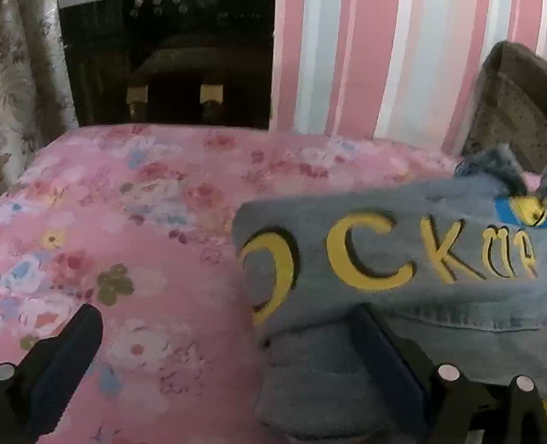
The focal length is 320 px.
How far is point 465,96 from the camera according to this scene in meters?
0.759

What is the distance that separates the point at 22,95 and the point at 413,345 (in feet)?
2.092

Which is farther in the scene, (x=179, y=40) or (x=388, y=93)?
(x=388, y=93)

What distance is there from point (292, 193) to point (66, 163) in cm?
23.8

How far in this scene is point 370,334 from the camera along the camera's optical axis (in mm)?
99

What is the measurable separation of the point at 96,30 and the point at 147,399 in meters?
0.505

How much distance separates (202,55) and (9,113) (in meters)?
0.349

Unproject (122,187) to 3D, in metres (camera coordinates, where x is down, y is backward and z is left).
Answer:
(-0.031, -0.257, 0.133)

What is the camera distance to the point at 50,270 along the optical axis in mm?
178

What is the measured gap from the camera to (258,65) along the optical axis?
45.9 centimetres

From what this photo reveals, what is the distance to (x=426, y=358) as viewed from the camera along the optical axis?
78 mm

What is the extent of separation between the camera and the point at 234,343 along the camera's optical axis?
164mm

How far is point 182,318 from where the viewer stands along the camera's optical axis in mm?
171

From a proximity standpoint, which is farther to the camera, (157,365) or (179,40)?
(179,40)

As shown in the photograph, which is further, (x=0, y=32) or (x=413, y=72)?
(x=413, y=72)

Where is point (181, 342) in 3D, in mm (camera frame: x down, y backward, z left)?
(67, -159, 49)

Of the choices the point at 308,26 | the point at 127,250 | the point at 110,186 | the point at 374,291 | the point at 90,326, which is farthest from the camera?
the point at 308,26

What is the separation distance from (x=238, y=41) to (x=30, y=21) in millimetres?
495

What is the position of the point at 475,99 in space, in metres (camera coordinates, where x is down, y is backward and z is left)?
(-0.358, -0.761, -0.628)

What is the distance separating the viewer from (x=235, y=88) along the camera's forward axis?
0.502m

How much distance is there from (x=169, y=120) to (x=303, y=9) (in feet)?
1.426

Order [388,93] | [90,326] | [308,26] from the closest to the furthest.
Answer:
[90,326], [308,26], [388,93]

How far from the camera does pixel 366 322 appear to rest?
0.344 ft
